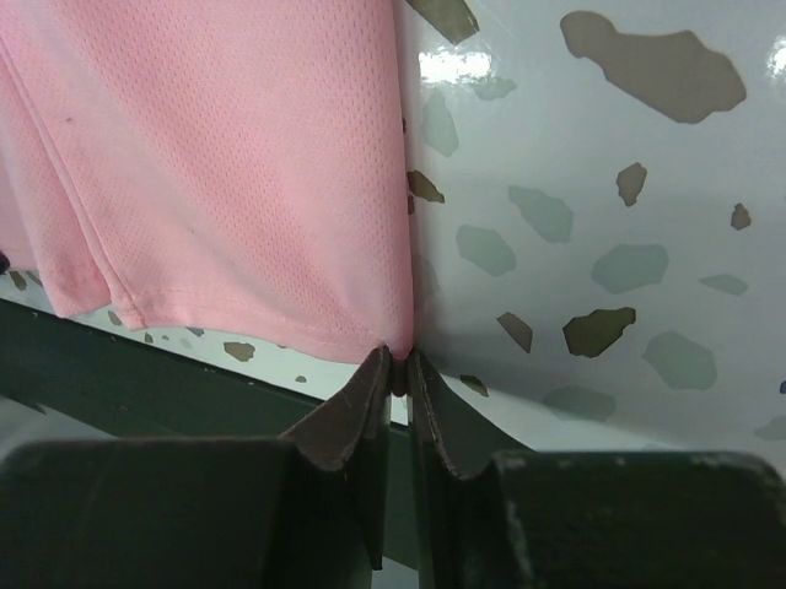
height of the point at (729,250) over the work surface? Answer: 0.0 cm
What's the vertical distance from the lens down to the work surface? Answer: 9.6 cm
